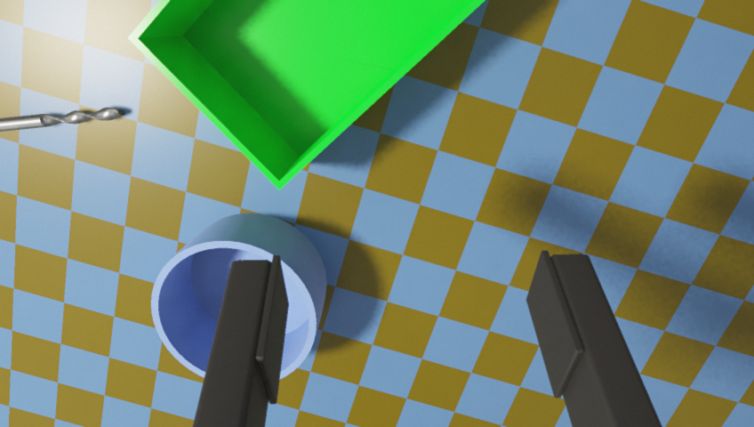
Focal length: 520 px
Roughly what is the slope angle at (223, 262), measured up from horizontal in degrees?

about 0 degrees

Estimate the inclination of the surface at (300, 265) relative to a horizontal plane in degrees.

about 90 degrees

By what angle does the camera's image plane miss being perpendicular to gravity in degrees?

about 21 degrees

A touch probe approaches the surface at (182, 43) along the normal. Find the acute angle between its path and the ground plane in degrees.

about 1 degree

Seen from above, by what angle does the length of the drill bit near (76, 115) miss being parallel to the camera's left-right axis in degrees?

about 6 degrees

